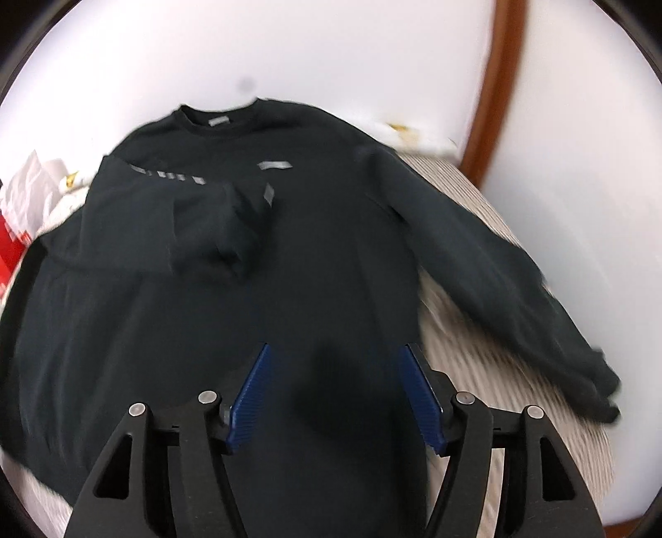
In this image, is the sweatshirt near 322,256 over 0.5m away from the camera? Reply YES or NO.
NO
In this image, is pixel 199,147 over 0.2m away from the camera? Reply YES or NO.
YES
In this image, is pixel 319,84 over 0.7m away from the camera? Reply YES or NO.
NO
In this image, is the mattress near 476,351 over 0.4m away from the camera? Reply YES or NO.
NO
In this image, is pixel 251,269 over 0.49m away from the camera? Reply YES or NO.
NO
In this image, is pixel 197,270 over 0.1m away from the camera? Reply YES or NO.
YES
